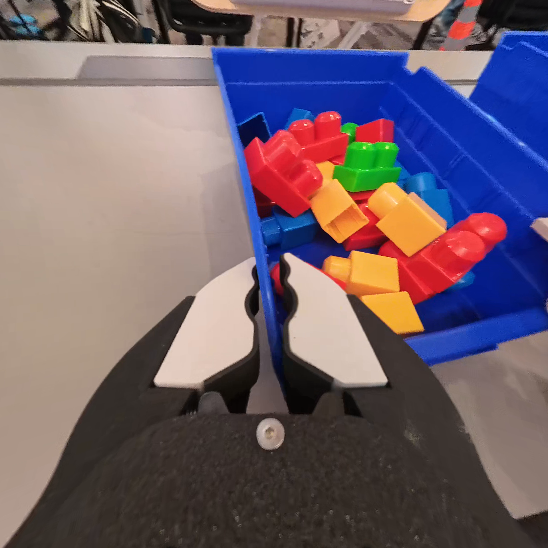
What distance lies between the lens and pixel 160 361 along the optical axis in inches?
2.68

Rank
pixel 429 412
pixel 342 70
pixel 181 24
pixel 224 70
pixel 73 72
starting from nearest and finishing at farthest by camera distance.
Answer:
pixel 429 412 < pixel 224 70 < pixel 342 70 < pixel 73 72 < pixel 181 24

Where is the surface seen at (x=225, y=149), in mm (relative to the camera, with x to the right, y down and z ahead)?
(-66, -170, 313)

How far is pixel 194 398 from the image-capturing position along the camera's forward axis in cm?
6.0

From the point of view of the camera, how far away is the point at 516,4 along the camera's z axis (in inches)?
69.39

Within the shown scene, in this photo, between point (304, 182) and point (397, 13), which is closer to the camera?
point (304, 182)

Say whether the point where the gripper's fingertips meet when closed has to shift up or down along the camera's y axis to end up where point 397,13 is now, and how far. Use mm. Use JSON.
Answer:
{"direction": "up", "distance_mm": 304}

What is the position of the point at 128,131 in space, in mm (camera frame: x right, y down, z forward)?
(-202, -198, 320)

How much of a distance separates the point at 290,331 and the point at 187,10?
1.980 meters

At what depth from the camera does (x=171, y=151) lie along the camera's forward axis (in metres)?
0.303

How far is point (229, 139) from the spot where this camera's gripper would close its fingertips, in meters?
0.264

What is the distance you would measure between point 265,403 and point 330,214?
0.156m

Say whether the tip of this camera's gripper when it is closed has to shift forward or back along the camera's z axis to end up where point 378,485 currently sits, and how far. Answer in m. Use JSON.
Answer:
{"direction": "back", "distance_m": 0.101}

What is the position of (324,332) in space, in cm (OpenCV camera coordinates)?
(1.7, 2.0, 7.8)

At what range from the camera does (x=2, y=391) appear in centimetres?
16.1

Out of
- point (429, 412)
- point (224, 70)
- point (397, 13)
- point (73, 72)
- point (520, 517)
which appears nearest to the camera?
point (429, 412)

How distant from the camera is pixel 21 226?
0.230m

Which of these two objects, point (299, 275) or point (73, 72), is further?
point (73, 72)

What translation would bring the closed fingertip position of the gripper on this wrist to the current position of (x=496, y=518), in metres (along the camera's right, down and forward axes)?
(0.041, 0.053, -0.102)

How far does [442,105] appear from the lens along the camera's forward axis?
0.217 meters

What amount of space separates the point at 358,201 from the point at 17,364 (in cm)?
30.9

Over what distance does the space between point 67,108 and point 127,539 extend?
19.78 inches

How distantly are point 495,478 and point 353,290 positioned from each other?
0.151m

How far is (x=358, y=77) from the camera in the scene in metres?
0.256

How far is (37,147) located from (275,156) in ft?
1.103

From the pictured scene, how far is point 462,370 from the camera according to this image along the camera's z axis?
18.5cm

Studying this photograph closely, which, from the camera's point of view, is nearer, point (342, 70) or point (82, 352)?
point (82, 352)
